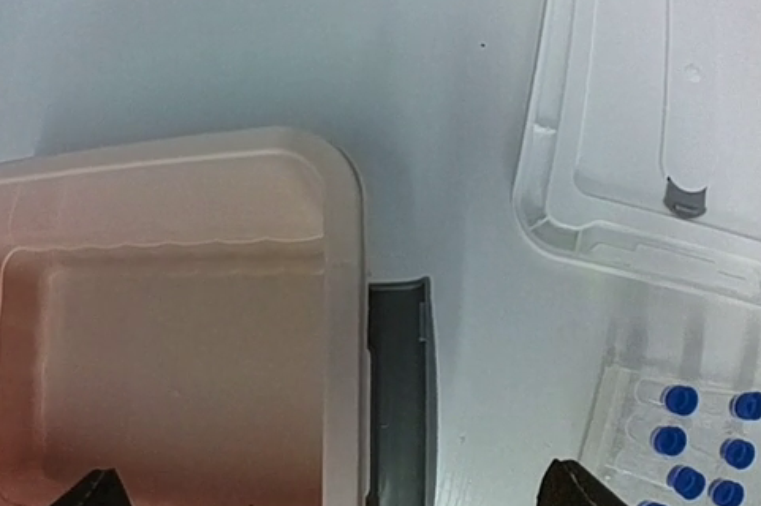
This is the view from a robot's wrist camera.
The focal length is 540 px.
Would pushing the white rectangular lid toward the gripper mean moving it rightward in the camera's view?
no

Would a gripper starting at the left edge of the image have less or more risk of hitting the white rectangular lid than one at the right edge?
less

In a depth map where nearer surfaces are rendered brighter, which of the white rectangular lid or the grey handle would appear darker?
the white rectangular lid

If the photo were a map with north at the top, would the grey handle be south of the white rectangular lid?
yes

